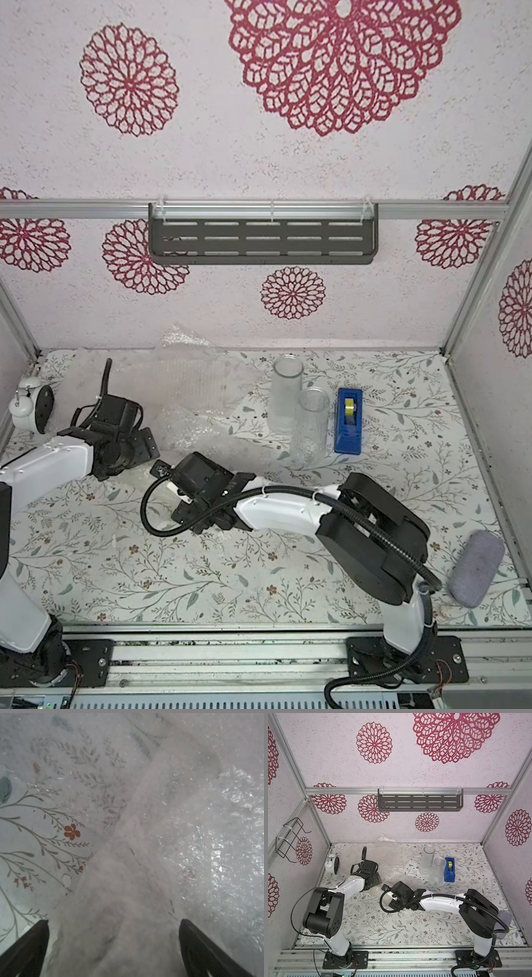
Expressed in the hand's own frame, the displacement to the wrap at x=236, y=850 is 12.5 centimetres right, 1.1 centimetres up and 7.4 centimetres forward.
